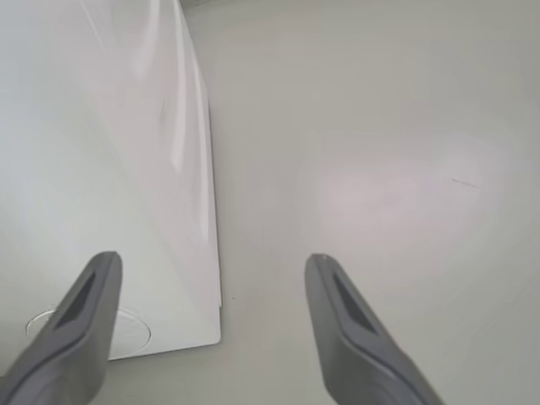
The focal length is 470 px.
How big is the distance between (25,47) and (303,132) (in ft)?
1.41

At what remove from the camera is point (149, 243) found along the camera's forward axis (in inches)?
11.18

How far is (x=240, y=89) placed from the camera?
2.143 ft

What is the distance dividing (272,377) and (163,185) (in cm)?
20.6

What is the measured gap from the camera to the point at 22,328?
1.178ft

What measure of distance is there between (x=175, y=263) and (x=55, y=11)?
178mm

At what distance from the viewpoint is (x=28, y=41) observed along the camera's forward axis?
6.71 inches

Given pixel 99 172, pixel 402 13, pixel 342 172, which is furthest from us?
pixel 402 13

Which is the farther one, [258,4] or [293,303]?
[258,4]

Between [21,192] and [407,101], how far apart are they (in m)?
0.47

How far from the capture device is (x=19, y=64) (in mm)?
177

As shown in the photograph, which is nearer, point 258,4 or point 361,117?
point 361,117

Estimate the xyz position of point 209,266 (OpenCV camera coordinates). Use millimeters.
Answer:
(-52, 57, 406)

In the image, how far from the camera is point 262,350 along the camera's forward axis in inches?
16.60

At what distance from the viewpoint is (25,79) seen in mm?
183

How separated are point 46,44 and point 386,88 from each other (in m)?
0.49

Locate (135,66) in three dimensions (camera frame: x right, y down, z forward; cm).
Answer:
(-8.4, -8.6, 28.5)

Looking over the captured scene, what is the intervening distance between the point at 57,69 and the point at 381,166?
40.2 cm

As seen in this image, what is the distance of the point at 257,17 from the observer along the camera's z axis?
75.4 centimetres

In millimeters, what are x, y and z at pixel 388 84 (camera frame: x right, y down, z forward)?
(147, -147, 601)

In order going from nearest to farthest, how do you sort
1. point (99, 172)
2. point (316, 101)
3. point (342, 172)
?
point (99, 172) < point (342, 172) < point (316, 101)

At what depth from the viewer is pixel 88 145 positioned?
8.51 inches

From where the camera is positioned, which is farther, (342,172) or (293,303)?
(342,172)
